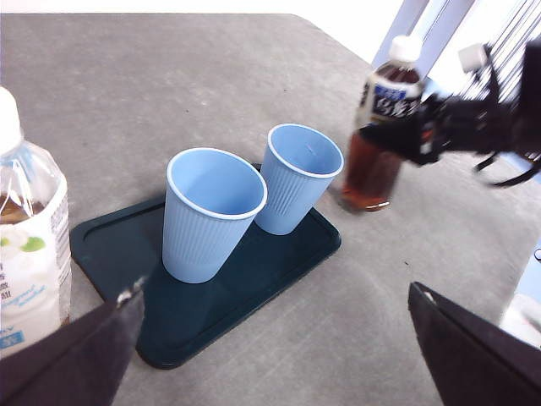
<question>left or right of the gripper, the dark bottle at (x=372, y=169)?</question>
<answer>right</answer>
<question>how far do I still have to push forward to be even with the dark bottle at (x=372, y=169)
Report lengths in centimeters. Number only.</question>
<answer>37.5</answer>
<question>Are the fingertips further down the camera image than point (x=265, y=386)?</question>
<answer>no</answer>
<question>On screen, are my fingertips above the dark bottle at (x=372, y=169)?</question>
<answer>no</answer>
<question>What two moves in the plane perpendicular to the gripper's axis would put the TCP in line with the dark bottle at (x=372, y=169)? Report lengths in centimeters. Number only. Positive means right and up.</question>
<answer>[12.2, -6.2]</answer>
